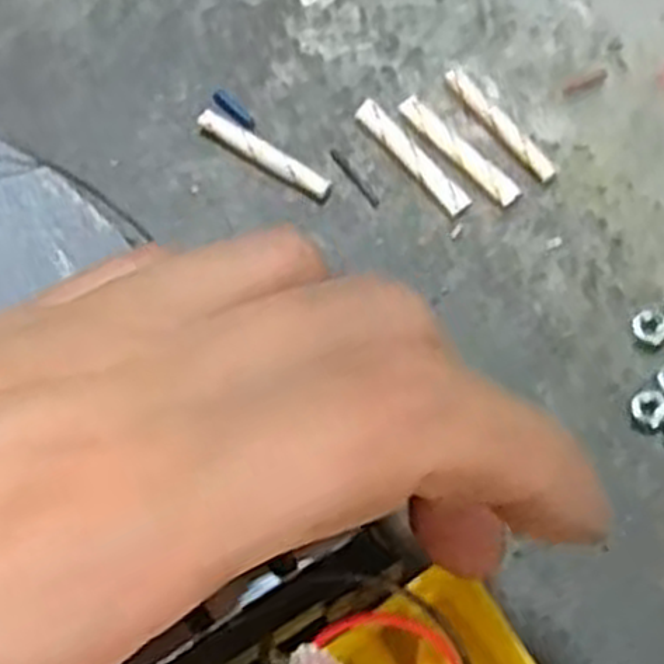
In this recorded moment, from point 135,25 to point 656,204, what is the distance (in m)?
0.11

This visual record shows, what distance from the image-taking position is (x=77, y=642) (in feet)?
0.38

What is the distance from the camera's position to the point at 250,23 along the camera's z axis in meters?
0.24

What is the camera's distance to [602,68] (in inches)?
9.53

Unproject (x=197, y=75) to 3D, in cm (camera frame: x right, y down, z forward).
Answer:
(-2.8, -5.2, 23.7)

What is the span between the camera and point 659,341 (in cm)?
21.8

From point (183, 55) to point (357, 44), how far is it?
0.04 m

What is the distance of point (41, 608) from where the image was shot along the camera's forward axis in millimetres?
115

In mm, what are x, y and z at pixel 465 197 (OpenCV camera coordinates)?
(26, -26, 229)

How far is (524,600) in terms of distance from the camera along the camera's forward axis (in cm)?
19.8

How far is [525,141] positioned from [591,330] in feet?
0.14

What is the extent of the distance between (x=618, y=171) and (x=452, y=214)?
1.39 inches

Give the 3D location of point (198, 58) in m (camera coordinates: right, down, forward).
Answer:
(-0.028, -0.055, 0.239)

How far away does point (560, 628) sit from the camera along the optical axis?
0.20m

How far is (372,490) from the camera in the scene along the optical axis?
126 mm

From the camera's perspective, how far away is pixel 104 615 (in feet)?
0.38
